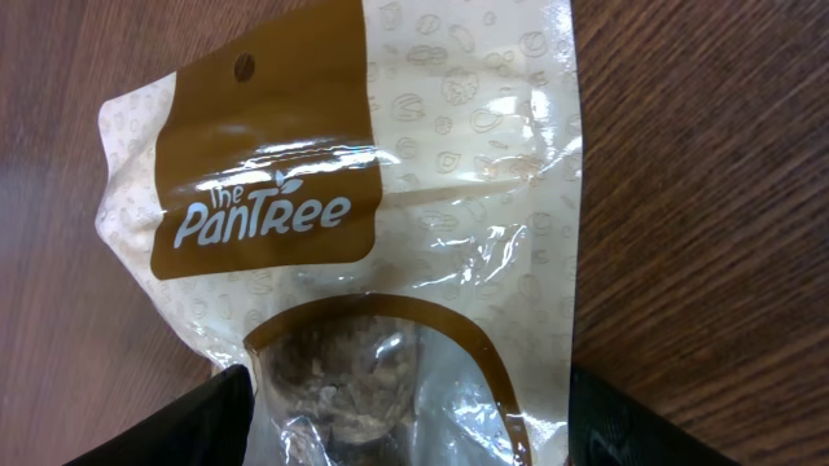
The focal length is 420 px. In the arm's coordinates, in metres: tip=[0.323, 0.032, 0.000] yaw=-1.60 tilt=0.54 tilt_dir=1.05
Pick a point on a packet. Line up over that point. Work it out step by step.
Packet: at (338, 219)
Going straight down, the gripper lands at: (409, 385)
Offset right in the image ≈ -0.015 m
Offset up in the image ≈ 0.038 m
Image right, in the arm's axes = (cos(yaw), sin(yaw)) = (cos(-1.60), sin(-1.60)) = (-0.029, -1.000)
Image up, in the arm's axes = (-sin(yaw), cos(yaw)) = (1.000, -0.029)
Move = offset right * image right + offset up * image up = -0.015 * (-0.029, -1.000) + 0.038 * (1.000, -0.029) = (0.038, 0.014) m
Goal = tip + move = (0.323, 0.032) + (0.038, 0.014) = (0.361, 0.046) m
Distance to move = sqrt(0.038^2 + 0.014^2) = 0.040 m
Lined up already (within 0.02 m)? 0.040 >= 0.02, so no
